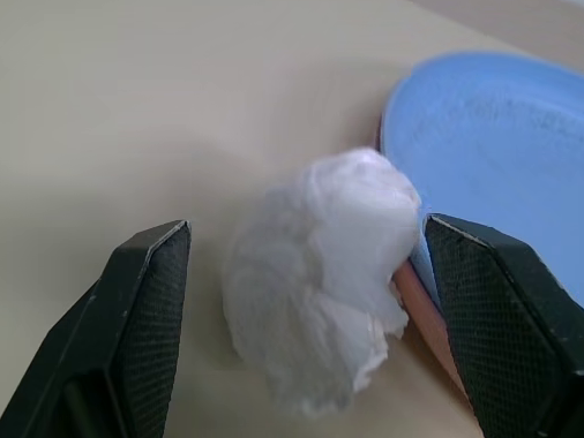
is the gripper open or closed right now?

it's open, with a gap between the two fingers.

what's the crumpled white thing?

a wad of tissue or thin paper

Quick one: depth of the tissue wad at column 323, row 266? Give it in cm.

About 9.4 cm.

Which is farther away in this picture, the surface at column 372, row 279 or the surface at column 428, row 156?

The surface at column 428, row 156.

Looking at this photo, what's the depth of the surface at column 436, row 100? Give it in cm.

About 20.9 cm.

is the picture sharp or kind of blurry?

kind of blurry

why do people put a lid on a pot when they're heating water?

it keeps the heat in so the water boils faster.

